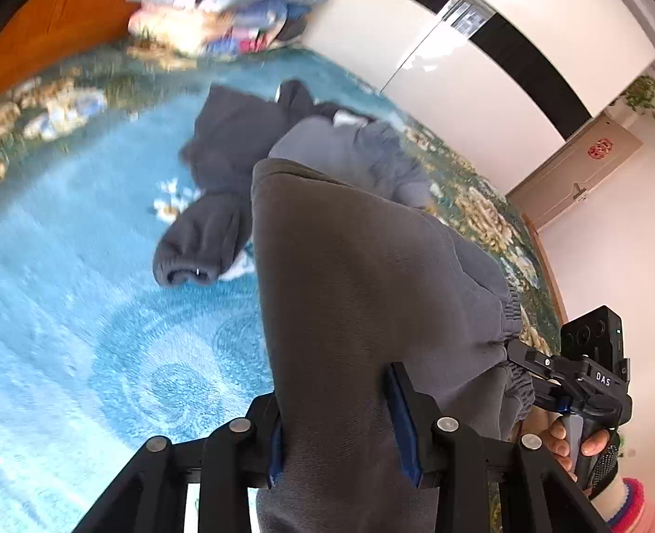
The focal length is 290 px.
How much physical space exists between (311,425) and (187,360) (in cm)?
21.8

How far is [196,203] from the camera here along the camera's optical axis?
32.3cm

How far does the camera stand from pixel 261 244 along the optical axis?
12.4 centimetres

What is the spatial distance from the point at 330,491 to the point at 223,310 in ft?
0.837

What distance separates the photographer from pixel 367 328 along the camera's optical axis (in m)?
0.124

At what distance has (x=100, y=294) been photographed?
240mm

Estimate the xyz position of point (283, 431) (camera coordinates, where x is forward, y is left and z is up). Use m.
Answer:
(0.088, 0.016, -0.058)

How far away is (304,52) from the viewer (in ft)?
3.389

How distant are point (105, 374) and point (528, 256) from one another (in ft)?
4.381

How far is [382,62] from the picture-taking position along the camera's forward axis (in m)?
1.128

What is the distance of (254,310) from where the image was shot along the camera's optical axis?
32.6 cm

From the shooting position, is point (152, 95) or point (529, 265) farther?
point (529, 265)

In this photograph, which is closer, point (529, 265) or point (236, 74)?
point (236, 74)

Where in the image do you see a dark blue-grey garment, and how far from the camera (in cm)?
[227,152], 36.3 cm

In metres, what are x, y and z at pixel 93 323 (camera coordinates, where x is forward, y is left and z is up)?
(0.220, 0.244, -0.050)

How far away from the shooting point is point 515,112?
3.527 feet

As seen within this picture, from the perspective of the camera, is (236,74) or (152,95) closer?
(152,95)

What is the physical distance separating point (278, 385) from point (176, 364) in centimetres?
21.1

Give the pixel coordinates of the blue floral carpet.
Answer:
(78, 293)
